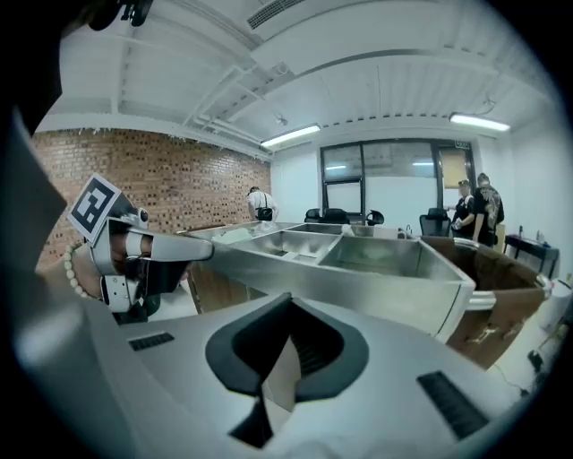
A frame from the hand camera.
**What's the distance to the point at 349,138 from the camera position? A rough figure will do. Tell me briefly.**
It's 2.4 meters away.

**What's the distance to the point at 343,181 from the camera position? A rough figure will do. Tell me briefly.**
It's 2.8 meters away.

**What's the distance to the point at 329,142 from the camera position? A rough figure will do. Tell me briefly.**
It's 2.6 meters away.

